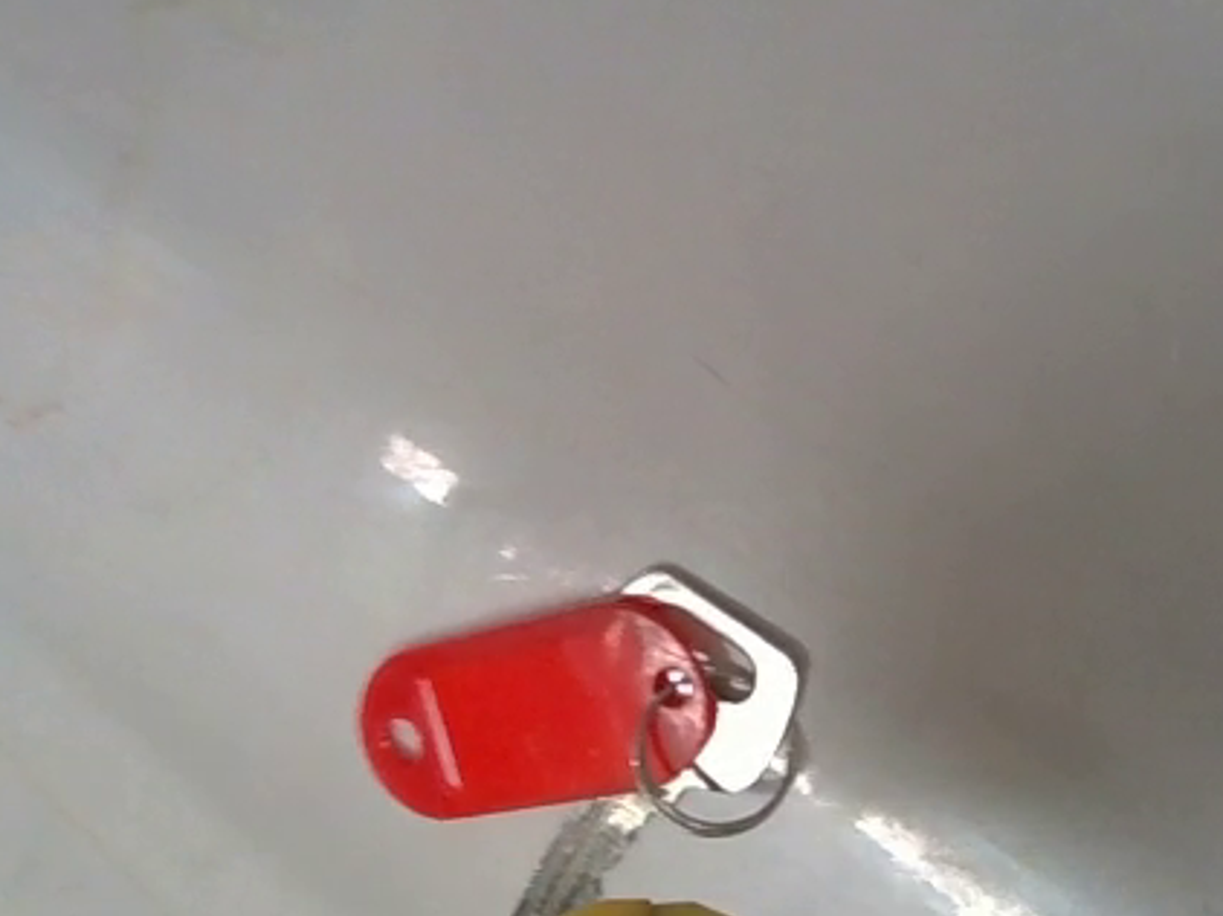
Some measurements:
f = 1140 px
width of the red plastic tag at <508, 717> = 2.2 centimeters.
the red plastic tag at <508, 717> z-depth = 13.6 centimeters.
